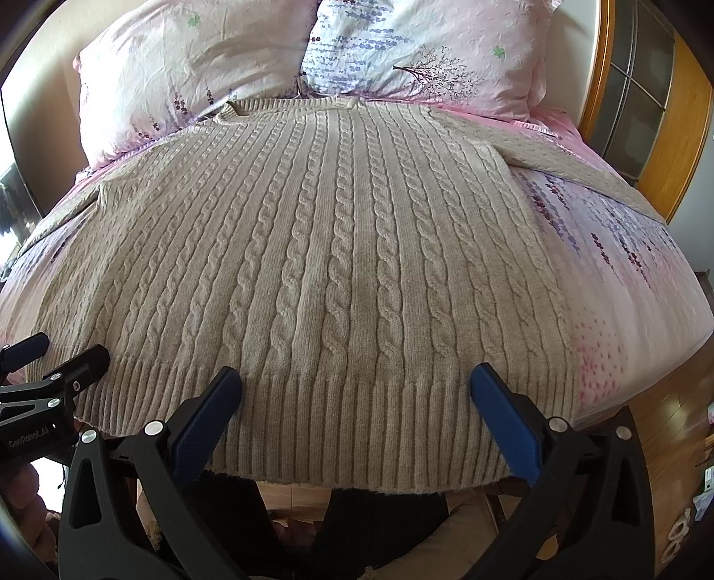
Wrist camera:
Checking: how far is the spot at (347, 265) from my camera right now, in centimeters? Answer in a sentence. It's about 14cm away.
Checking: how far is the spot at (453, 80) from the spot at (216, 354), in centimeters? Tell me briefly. Straight line: 45cm.
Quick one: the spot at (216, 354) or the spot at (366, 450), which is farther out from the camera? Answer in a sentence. The spot at (216, 354) sits farther back.
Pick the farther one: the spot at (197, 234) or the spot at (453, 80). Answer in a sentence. The spot at (453, 80) lies farther out.
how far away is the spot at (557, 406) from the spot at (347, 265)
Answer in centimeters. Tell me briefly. About 13cm.
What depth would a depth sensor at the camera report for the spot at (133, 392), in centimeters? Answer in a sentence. It's roughly 10cm from the lens.
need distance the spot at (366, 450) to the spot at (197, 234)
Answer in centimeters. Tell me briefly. Around 17cm.
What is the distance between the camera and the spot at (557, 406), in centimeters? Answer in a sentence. Its depth is about 9cm.
